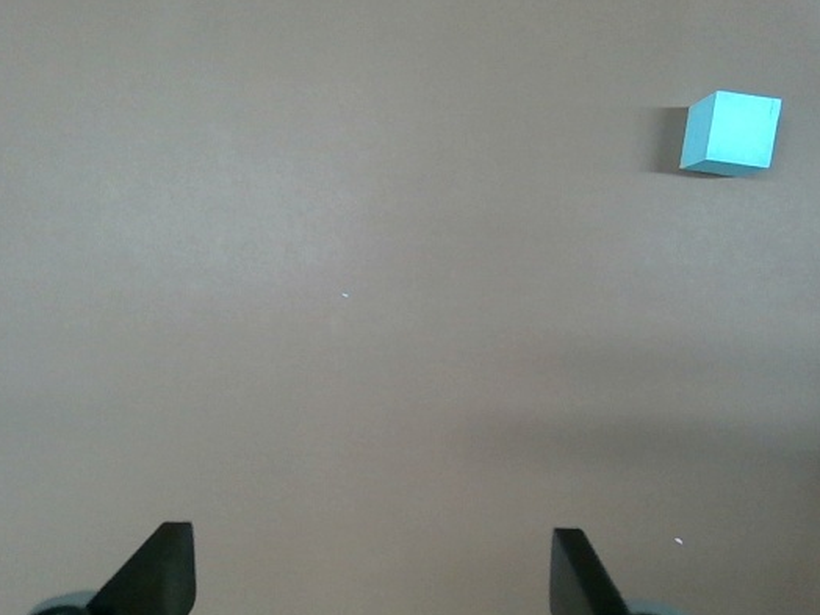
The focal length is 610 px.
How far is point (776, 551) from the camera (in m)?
0.64
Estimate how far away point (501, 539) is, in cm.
64.3
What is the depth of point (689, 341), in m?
0.62
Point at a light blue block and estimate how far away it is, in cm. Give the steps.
Pixel: (731, 127)
Endpoints: (724, 174), (737, 93)
Apparent size = sqrt((737 - 724)^2 + (174 - 93)^2) = 82 px
Real size ≈ 7.1 cm
Depth = focal length * real size / apparent size = 610 * 7.1 / 82 = 52.8 cm
